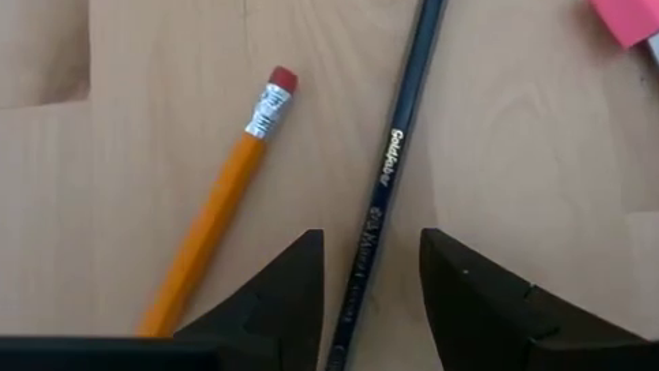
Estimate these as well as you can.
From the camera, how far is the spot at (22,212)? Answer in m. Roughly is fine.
0.13m
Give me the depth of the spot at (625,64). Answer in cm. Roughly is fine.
11cm
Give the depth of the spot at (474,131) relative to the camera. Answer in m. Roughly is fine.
0.12m
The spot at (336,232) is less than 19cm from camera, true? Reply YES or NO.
YES
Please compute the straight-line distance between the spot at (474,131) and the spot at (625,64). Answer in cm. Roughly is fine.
4cm
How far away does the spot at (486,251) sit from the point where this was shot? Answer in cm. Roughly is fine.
11cm
